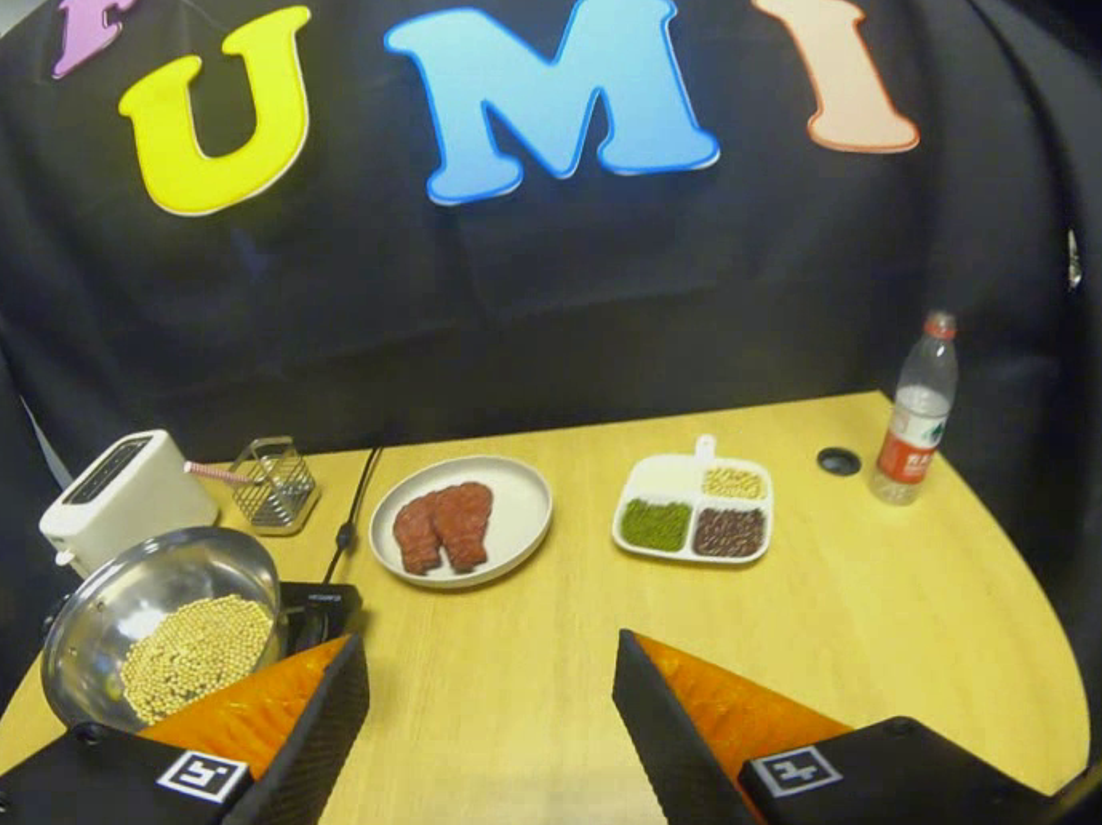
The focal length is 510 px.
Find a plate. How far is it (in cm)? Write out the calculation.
Pixel: (519, 522)
Endpoints: (370, 522), (549, 522)
Apparent size = 549 - 370 = 179 px
Physical size ≈ 20.4 cm
Distance = focal length · physical size / apparent size = 510 · 20.4 / 179 = 58.1 cm
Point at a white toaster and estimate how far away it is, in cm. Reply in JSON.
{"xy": [135, 498], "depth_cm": 50.7}
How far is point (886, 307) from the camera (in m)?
0.54
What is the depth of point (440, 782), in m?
0.30
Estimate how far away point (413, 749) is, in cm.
32.8
